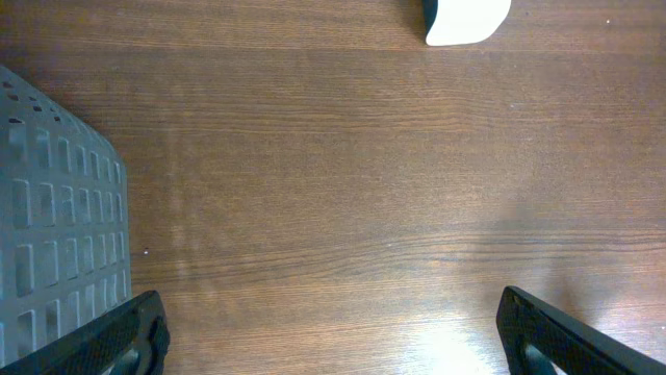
Is the gray plastic basket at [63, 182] on the gripper's right or left side? Use a full sentence.
Answer: Compared with the jaws, the gray plastic basket is off to the left.
By how much should the gripper move forward to bring its tips level with the gray plastic basket? Use a full sentence.
Answer: The fingertips would draw level with the gray plastic basket after a forward move of 147 millimeters.
